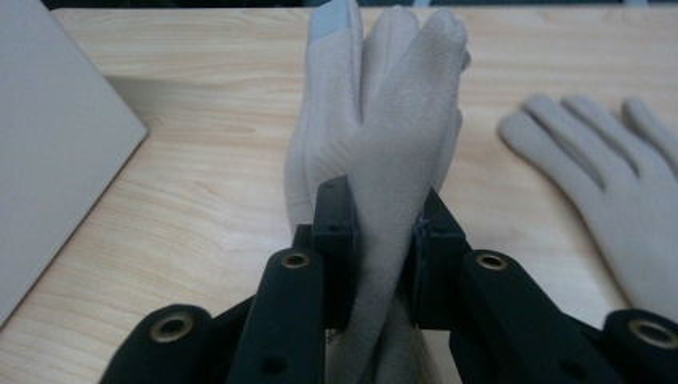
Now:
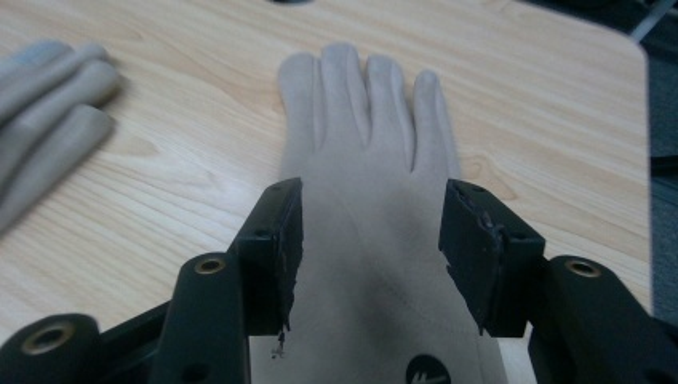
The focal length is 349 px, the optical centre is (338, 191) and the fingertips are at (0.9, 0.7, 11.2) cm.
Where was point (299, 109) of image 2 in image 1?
[552, 159]
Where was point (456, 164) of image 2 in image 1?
out of view
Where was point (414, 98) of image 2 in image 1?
[638, 124]
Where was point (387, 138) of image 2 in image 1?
[648, 163]
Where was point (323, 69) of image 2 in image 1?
[547, 121]
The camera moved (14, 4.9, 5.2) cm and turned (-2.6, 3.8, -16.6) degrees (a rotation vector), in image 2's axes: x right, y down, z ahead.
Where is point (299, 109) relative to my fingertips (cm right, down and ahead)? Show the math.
Same point in image 1: (552, 159)
Lens distortion: small
With the camera's turn undone = (552, 159) rotated by (2.6, -3.8, 16.6) degrees = (524, 202)
Shift in x = 524 - 299 = 225 px
Pixels from centre = 524 - 338 = 186 px
Depth = (focal length · move right - pixels from centre · move ahead) / shift = (349 · 14 - 186 · 5.2) / 225 = (4886 - 967.2) / 225 = 3918.8 / 225 = 17.4 cm
Right of the camera = (x - centre x) · depth / focal length = (299 - 338) · 17.4 / 349 = -1.9 cm
Down from the camera = (y - centre y) · depth / focal length = (109 - 191) · 17.4 / 349 = -4.1 cm
Offset = (right, down, depth) - fingertips = (-1.9, -4.1, 17.4) - (0.9, 0.7, 11.2) = (-2.8, -4.8, 6.2) cm
Between the fingers? no
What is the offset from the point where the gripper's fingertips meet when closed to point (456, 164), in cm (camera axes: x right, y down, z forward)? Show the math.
Same point in image 1: out of view, so can't triangulate
Depth by eye ≈ 16.5 cm
Right of the camera = (x - centre x) · depth / focal length = (456 - 338) · 16.5 / 349 = 5.6 cm
Down from the camera = (y - centre y) · depth / focal length = (164 - 191) · 16.5 / 349 = -1.3 cm
Offset = (right, down, depth) - fingertips = (5.6, -1.3, 16.5) - (0.9, 0.7, 11.2) = (4.7, -2.0, 5.3) cm
Between the fingers? no
